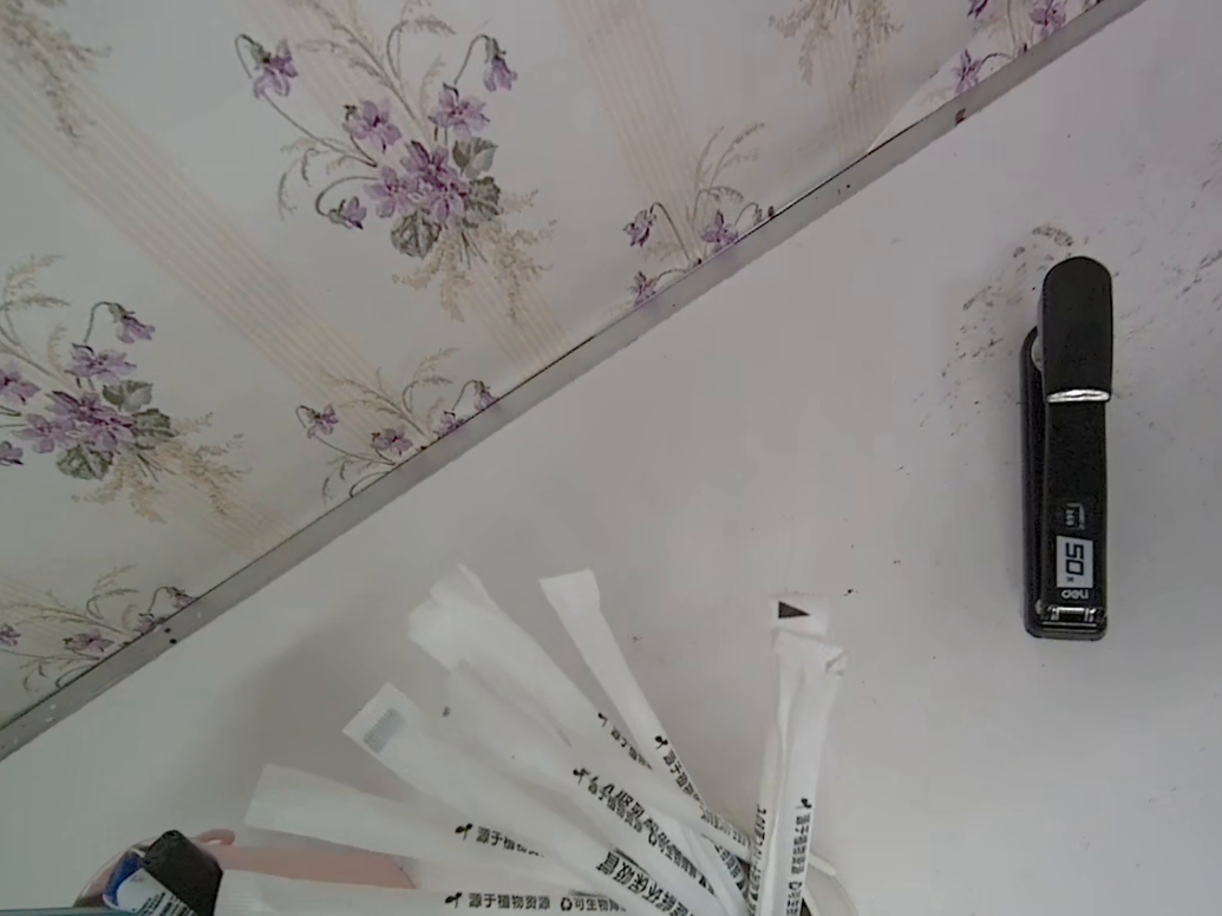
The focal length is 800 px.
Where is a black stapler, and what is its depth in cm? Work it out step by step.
Pixel: (1070, 344)
Edges: (1067, 259), (1067, 639)
Apparent size = 639 − 259 = 380 px
Physical size ≈ 15.3 cm
Depth = focal length × physical size / apparent size = 800 × 15.3 / 380 = 32.2 cm
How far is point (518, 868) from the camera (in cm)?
22.7
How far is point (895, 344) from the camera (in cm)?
42.4
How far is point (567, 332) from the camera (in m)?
0.499
